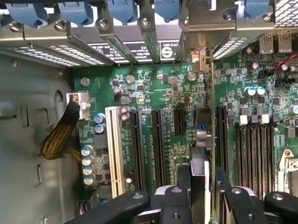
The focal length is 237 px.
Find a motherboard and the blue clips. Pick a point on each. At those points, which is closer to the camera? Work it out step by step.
Motherboard: at (273, 79), depth ≈ 23.3 cm
Blue clips: at (76, 12), depth ≈ 10.1 cm
Depths: 10.1 < 23.3
Closer to the camera: blue clips
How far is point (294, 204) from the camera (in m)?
0.10
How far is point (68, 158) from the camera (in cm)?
21.3
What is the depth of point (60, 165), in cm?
20.0
